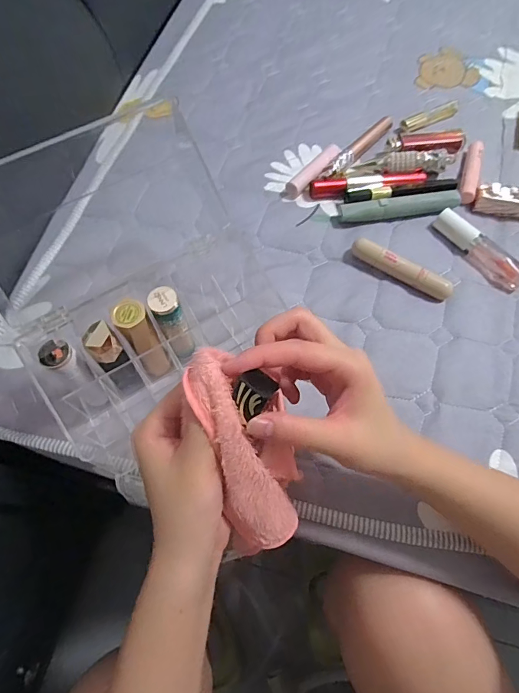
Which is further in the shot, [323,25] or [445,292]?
[323,25]

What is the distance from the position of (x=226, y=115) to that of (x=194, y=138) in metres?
0.055

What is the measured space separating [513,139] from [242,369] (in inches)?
19.52

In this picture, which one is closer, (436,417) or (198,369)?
(198,369)

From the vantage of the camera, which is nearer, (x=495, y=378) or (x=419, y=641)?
(x=419, y=641)

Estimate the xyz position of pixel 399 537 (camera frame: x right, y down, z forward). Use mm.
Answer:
(110, 151, 304)

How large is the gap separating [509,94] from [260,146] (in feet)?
1.080

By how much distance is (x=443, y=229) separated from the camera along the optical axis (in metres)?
0.421

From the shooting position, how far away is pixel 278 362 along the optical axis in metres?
0.217

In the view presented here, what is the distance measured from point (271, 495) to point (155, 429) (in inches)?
3.15

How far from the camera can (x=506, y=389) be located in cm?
35.0

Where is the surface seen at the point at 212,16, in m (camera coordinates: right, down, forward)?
(-0.067, -0.465, 0.601)

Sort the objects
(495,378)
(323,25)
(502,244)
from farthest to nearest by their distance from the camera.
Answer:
(323,25) > (502,244) > (495,378)

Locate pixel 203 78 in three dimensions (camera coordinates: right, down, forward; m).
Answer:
(-0.072, -0.341, 0.537)

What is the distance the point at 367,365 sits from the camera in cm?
23.3

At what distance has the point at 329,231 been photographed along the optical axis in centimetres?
42.7

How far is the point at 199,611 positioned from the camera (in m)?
0.223

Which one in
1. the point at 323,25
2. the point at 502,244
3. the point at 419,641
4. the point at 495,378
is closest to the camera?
the point at 419,641

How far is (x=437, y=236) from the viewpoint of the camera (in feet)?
1.390

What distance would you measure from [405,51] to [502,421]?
50.9 centimetres

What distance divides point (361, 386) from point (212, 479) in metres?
0.099

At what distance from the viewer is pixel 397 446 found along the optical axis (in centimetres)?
23.4

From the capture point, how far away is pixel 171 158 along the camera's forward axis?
1.545ft
